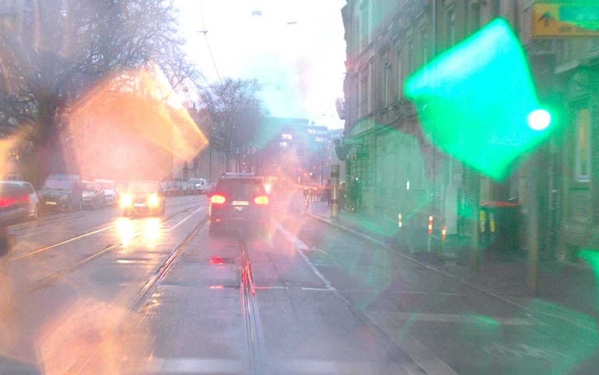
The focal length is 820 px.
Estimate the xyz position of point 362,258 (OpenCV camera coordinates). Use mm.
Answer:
(1350, 1459, 17599)

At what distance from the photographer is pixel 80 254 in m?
17.0

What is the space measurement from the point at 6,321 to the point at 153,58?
47.6 m

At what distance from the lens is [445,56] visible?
41.6 ft

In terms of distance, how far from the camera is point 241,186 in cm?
2363

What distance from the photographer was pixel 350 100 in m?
53.9

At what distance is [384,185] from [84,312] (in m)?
30.4

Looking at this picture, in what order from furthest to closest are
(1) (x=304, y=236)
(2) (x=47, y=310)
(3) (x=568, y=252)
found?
(1) (x=304, y=236) → (3) (x=568, y=252) → (2) (x=47, y=310)

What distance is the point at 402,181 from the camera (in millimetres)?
33674

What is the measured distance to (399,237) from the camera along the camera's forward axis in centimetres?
1841

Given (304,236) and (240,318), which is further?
(304,236)

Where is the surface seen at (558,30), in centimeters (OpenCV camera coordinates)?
(383, -221, 1223)

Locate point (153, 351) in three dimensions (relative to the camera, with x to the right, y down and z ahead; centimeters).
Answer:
(-133, 143, 741)

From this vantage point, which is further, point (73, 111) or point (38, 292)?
point (73, 111)

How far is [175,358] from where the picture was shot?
7094 mm

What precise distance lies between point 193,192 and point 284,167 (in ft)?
8.97

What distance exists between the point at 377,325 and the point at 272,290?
3202 millimetres

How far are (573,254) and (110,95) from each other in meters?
42.7

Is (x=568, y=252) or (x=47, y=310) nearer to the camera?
(x=47, y=310)

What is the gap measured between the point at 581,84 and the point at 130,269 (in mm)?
9694

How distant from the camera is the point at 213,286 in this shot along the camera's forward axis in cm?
1243

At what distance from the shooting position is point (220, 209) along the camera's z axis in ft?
77.4

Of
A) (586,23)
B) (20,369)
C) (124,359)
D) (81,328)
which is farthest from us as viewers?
(586,23)
